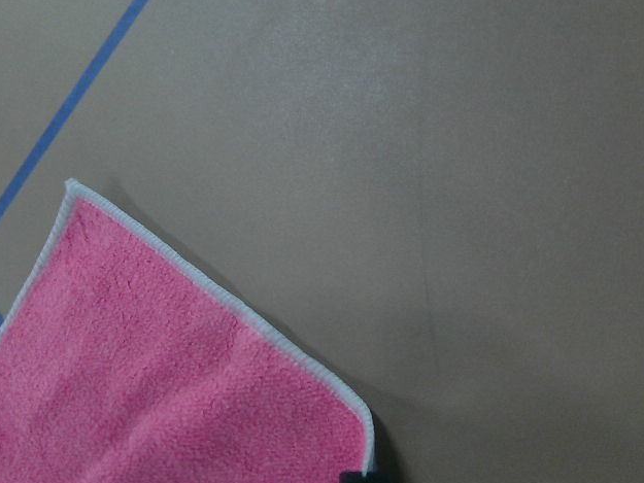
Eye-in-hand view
Comparing the point at (97, 248) and the point at (420, 313), the smaller distance from the camera belongs to the point at (420, 313).
The point at (412, 182) sits 8 inches from the camera.
Depth comparison of the point at (475, 386) and the point at (177, 57): the farther is the point at (177, 57).
The point at (556, 92) is at a depth of 7 inches.
